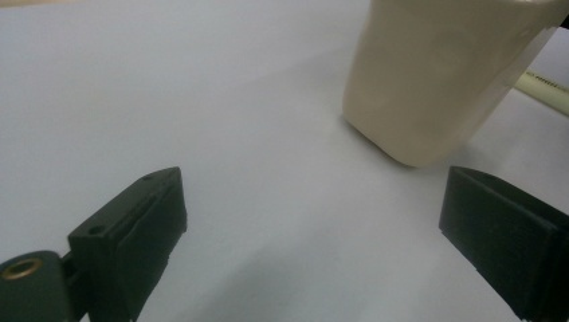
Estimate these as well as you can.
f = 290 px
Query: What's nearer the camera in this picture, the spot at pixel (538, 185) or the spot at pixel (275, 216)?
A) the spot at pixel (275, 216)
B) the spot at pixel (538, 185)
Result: A) the spot at pixel (275, 216)
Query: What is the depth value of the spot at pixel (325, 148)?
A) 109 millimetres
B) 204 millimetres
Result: B) 204 millimetres
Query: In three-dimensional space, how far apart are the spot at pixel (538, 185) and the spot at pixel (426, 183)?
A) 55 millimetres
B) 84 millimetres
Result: B) 84 millimetres
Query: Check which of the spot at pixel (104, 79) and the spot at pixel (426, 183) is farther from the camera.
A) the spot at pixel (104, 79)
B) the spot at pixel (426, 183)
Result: A) the spot at pixel (104, 79)
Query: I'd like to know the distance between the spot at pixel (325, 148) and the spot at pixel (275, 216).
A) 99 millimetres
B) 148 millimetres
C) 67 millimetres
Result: C) 67 millimetres
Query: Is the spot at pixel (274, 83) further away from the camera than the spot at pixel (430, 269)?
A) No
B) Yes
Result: B) Yes
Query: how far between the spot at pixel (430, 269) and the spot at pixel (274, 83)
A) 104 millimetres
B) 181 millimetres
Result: B) 181 millimetres
